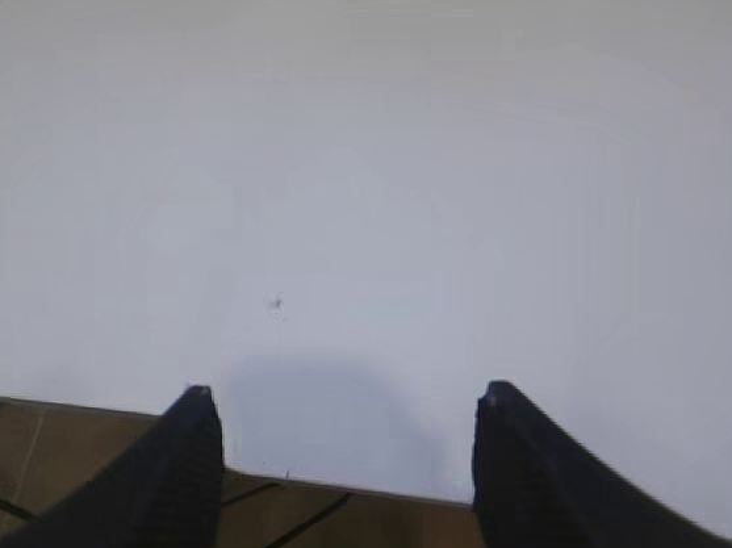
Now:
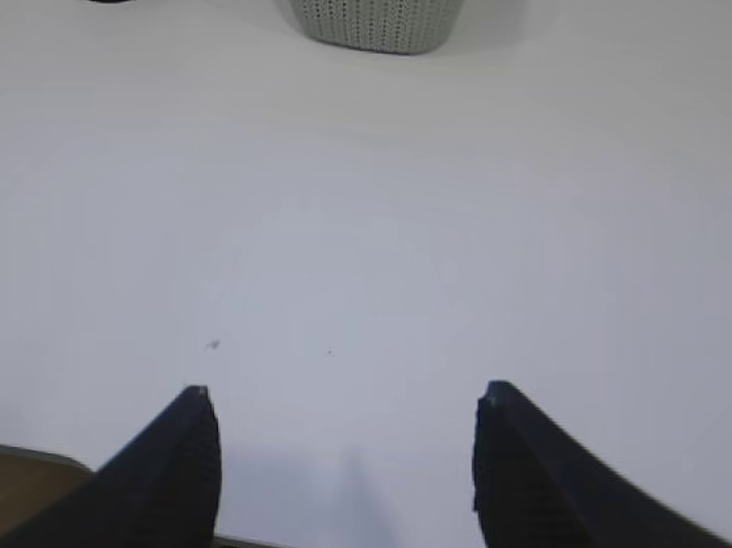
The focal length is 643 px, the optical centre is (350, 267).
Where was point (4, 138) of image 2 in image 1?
[59, 112]
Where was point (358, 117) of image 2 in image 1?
[400, 56]
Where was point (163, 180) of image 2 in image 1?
[213, 142]
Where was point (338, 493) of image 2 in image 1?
[406, 437]
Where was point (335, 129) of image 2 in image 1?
[378, 71]
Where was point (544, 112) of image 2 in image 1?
[597, 30]
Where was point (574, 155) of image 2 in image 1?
[631, 76]
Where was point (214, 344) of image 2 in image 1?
[278, 303]
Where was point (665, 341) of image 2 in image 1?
[729, 269]
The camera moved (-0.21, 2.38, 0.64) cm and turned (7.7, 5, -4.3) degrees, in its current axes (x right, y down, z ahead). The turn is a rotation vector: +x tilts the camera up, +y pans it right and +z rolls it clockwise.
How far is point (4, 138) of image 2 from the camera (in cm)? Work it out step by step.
Same point in image 1: (59, 112)
Lens distortion: small
Without the rotation = (59, 112) rotated by (-7.7, -5, 4.3) degrees = (7, 173)
Shift in y = 173 - 138 = 35 px
Pixels from centre = 173 - 267 = -94 px
Depth = (focal length * move down - pixels from centre * move ahead) / shift = (643 * 2.38 - (-94) * 0.64) / 35 = (1530.34 - (-60.16)) / 35 = 1590.5 / 35 = 45.4 cm
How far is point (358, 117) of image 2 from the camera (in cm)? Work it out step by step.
Same point in image 1: (400, 56)
Lens distortion: small
Without the rotation = (400, 56) rotated by (-7.7, -5, 4.3) degrees = (355, 151)
Shift in y = 151 - 117 = 34 px
Pixels from centre = 151 - 267 = -116 px
Depth = (focal length * move down - pixels from centre * move ahead) / shift = (643 * 2.38 - (-116) * 0.64) / 34 = (1530.34 - (-74.24)) / 34 = 1604.58 / 34 = 47.2 cm
